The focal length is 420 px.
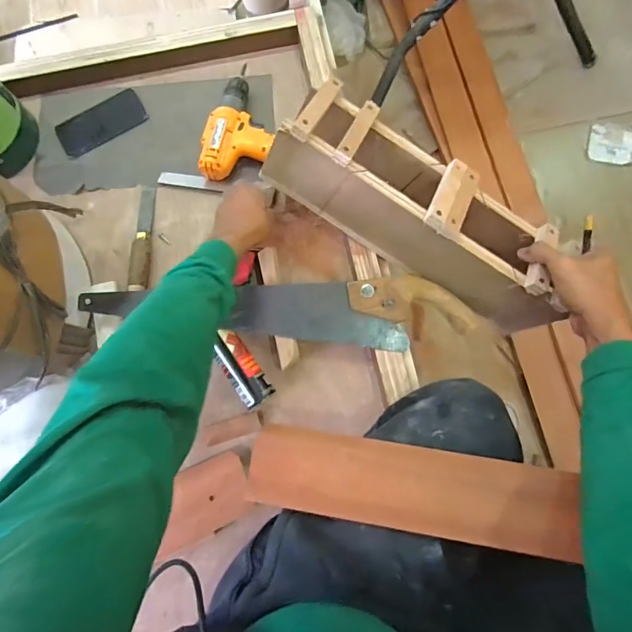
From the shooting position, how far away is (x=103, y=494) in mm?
241

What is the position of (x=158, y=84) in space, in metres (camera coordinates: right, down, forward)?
(-0.277, -0.407, 0.686)

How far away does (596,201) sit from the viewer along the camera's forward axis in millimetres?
1077

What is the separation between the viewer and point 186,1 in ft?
3.695

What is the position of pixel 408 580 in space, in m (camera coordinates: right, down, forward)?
(0.095, 0.276, 0.470)

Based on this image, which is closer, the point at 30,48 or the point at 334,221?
the point at 334,221

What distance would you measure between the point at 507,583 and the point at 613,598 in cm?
17.5

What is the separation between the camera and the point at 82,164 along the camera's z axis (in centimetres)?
68.5

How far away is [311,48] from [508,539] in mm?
745

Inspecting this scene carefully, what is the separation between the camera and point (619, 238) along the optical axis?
39.67 inches

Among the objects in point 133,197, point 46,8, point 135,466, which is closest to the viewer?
point 135,466

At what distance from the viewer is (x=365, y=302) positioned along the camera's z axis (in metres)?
0.596

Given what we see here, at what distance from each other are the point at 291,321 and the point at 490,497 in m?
0.321

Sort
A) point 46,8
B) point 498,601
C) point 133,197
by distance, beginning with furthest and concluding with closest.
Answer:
point 46,8 > point 133,197 > point 498,601

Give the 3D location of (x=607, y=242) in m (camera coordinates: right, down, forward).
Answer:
(0.692, -0.180, 1.026)

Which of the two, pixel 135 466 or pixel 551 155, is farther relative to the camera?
pixel 551 155

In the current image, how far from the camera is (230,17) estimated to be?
3.432ft

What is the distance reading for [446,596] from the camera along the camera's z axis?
490mm

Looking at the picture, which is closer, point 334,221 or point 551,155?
point 334,221

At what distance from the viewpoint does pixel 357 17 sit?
1.025 m

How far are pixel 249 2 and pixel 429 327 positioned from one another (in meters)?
0.889

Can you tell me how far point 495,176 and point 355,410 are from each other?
0.707 meters

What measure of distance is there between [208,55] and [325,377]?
0.614 metres
